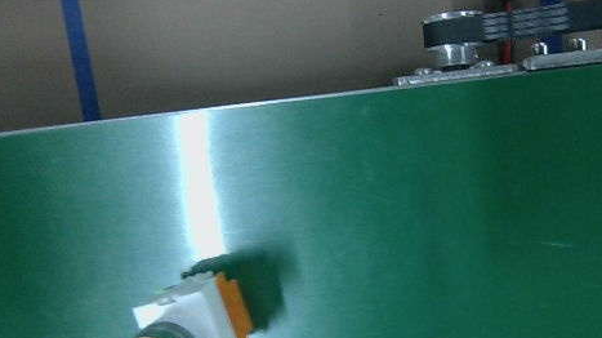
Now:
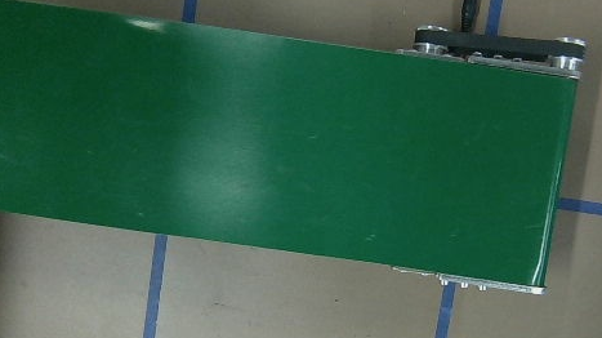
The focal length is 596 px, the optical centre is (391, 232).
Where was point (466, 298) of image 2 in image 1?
out of view
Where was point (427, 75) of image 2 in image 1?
[458, 111]
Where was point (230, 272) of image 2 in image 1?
out of view
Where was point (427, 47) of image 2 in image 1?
[447, 50]
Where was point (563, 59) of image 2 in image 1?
out of view
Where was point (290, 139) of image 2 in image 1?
[260, 270]
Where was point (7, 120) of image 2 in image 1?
out of view
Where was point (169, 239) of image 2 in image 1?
out of view
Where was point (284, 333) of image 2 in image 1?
out of view
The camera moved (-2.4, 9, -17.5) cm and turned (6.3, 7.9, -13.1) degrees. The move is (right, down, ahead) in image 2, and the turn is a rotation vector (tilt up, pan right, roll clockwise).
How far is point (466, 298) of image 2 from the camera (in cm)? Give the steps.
Same point in image 1: out of view, so can't triangulate
Depth by eye: about 49.8 cm
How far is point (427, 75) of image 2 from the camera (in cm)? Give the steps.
Same point in image 1: (458, 111)
Lens distortion: small
Without the rotation = (458, 111) rotated by (-6.3, -7.9, 13.1) degrees = (393, 187)
Parallax in y = 187 - 75 = 112 px
Pixels from centre = 187 - 232 = -45 px
Depth = (focal length * move down - pixels from centre * move ahead) / parallax = (596 * 9 - (-45) * (-17.5)) / 112 = (5364 - 787.5) / 112 = 4576.5 / 112 = 40.9 cm
